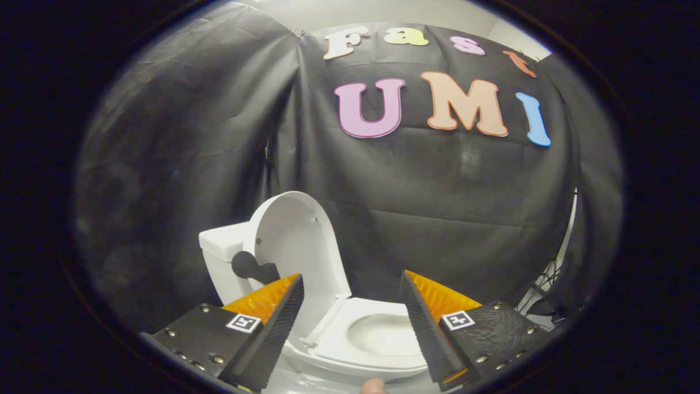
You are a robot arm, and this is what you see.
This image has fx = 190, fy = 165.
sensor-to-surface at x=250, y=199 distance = 67.1 cm
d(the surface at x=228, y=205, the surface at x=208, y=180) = 13.2 cm
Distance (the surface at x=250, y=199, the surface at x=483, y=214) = 91.3 cm
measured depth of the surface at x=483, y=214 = 58.5 cm
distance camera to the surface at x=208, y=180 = 51.6 cm
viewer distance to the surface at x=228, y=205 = 57.4 cm
